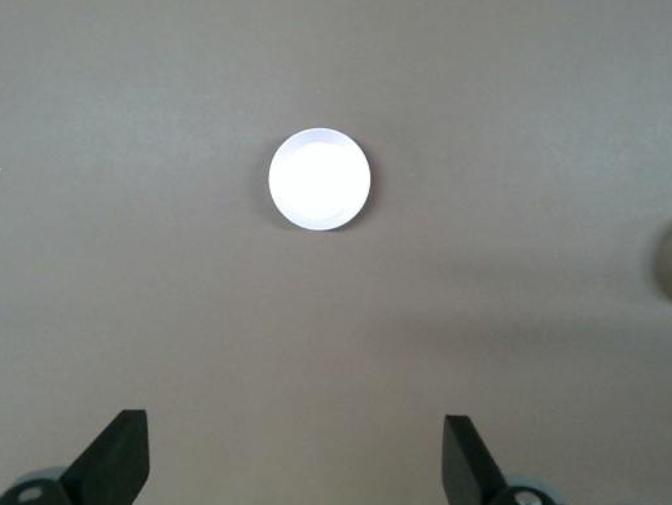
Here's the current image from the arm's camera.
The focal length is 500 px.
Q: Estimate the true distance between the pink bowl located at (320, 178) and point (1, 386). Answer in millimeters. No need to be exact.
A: In the real scene, the pink bowl located at (320, 178) and point (1, 386) are separated by 515 mm, point to point.
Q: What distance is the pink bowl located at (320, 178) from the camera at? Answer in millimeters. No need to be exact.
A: The distance from the camera to the pink bowl located at (320, 178) is 629 mm.
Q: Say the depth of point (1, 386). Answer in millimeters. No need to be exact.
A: The distance between the camera and point (1, 386) comes out to 666 mm.
